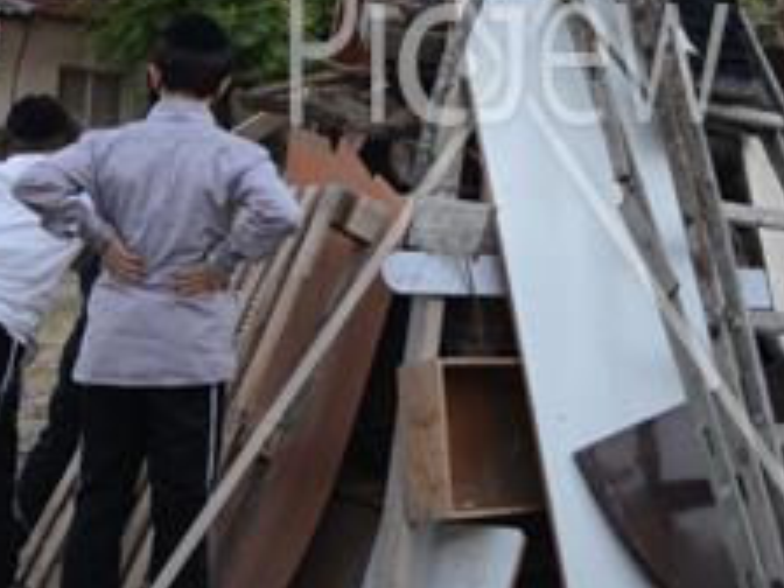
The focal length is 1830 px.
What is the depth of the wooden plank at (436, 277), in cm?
545.3
